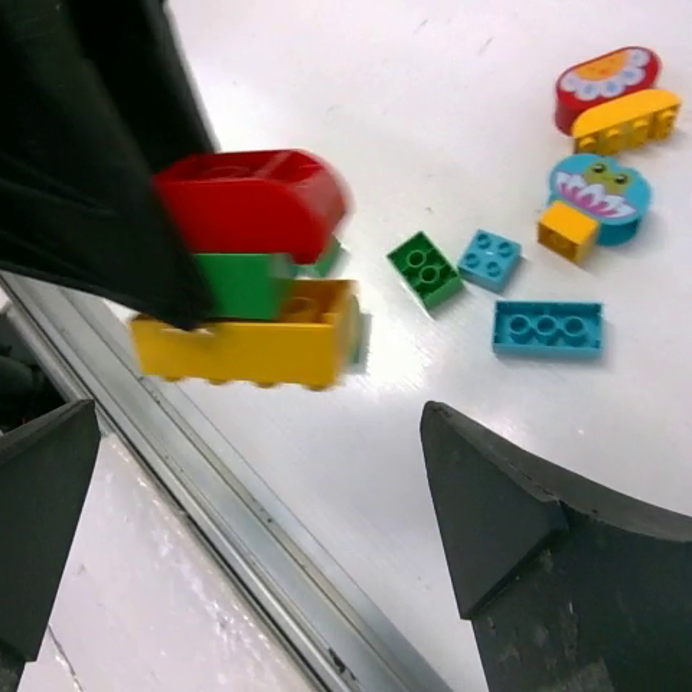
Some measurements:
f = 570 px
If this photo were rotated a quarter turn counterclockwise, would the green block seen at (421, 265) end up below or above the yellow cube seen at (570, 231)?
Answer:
below
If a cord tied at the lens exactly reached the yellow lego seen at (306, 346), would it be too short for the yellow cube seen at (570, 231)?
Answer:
yes
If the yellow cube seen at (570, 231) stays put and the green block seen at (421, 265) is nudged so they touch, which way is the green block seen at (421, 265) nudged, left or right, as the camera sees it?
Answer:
right
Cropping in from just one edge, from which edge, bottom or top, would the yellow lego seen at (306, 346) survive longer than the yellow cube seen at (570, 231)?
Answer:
top
